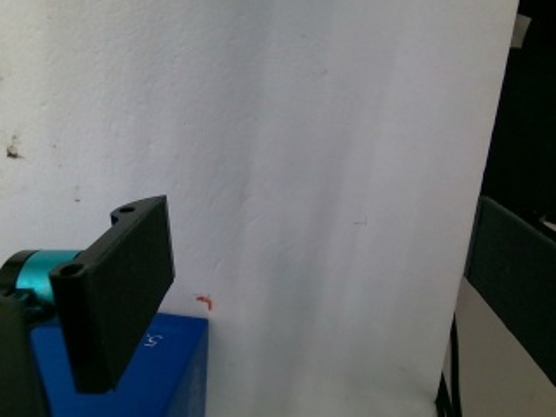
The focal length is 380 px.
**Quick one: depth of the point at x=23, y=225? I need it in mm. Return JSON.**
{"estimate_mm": 221}

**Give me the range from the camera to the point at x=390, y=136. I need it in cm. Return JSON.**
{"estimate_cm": 19.5}

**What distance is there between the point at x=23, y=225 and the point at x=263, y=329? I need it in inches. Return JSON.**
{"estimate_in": 6.0}

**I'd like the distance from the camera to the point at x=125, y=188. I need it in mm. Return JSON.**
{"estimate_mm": 211}

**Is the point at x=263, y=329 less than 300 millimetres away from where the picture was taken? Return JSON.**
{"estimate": true}

